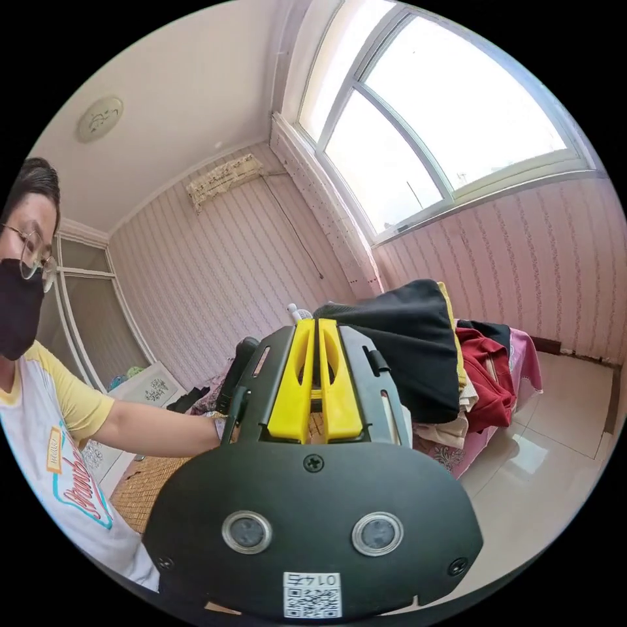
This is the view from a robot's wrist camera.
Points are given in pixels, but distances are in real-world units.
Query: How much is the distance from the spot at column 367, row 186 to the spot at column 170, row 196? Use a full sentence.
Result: The estimated distance from the spot at column 170, row 196 to the spot at column 367, row 186 is 2.39m.
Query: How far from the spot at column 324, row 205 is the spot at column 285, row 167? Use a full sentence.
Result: A string stretched from the spot at column 285, row 167 to the spot at column 324, row 205 would measure 0.85m.
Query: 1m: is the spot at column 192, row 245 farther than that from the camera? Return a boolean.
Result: True
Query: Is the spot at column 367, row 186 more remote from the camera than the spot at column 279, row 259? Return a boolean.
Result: False
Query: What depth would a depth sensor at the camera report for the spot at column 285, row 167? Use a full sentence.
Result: The distance between the lens and the spot at column 285, row 167 is 1.84m.
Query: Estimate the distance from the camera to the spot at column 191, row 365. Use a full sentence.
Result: In camera coordinates, the spot at column 191, row 365 has a depth of 1.92m.
